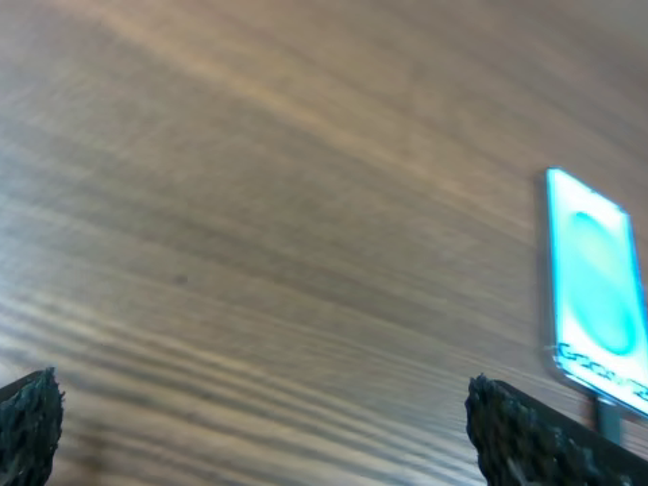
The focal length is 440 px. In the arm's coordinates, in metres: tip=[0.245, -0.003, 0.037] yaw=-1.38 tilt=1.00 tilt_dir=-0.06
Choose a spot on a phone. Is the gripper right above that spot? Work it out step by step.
Phone: at (605, 351)
Going straight down, the gripper lands at: (209, 424)
Gap right in the picture ≈ 0.201 m
Gap up in the picture ≈ 0.044 m
Picture right, in the arm's axes = (cos(yaw), sin(yaw)) = (cos(-1.38), sin(-1.38)) = (0.190, -0.982)
Picture up, in the arm's axes = (-sin(yaw), cos(yaw)) = (0.982, 0.190)
Move = gap right · picture right + gap up · picture up = 0.201 · (0.190, -0.982) + 0.044 · (0.982, 0.190) = (0.081, -0.189) m
Goal = tip + move = (0.245, -0.003) + (0.081, -0.189) = (0.326, -0.192) m
Length of the move = √(0.081² + (-0.189)²) = 0.206 m
Lined up (within 0.02 m)? 0.206 ≥ 0.02, so no
